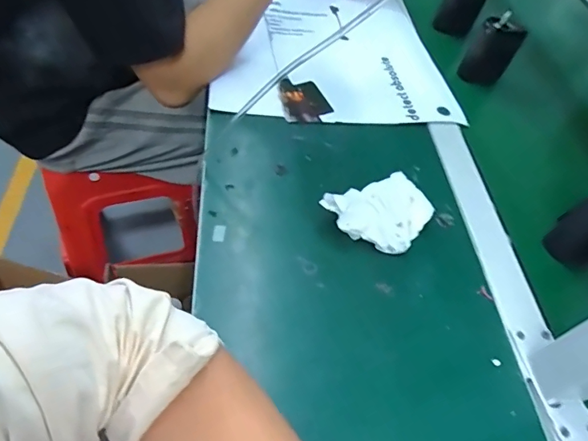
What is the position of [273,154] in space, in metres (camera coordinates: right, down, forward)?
(-0.026, -0.079, 0.529)

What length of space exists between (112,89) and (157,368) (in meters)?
0.561

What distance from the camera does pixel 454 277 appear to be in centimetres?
45.9

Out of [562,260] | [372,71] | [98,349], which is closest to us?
[98,349]

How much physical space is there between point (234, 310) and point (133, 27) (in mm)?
578

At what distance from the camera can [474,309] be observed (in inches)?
17.27

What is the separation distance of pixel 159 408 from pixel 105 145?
573 mm

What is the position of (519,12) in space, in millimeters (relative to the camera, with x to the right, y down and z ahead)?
(624, -576, 1312)

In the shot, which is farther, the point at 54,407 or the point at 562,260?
the point at 562,260

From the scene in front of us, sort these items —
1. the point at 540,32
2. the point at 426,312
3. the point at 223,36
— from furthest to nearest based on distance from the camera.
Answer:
the point at 540,32 > the point at 223,36 > the point at 426,312

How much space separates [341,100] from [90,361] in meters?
0.487

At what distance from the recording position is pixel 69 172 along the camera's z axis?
2.579 ft

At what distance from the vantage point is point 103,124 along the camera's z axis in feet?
2.259

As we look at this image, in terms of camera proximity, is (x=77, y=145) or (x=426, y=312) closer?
(x=426, y=312)

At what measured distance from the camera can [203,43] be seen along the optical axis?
1.857 ft

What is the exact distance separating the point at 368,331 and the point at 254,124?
296mm

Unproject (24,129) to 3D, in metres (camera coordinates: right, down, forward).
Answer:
(-0.435, -0.148, 0.667)

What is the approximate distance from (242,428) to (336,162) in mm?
349

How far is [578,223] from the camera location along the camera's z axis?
18.56 inches

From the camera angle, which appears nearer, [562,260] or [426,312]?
[426,312]

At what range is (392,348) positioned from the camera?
399mm

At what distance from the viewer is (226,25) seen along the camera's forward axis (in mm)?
569

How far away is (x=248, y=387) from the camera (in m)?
0.293
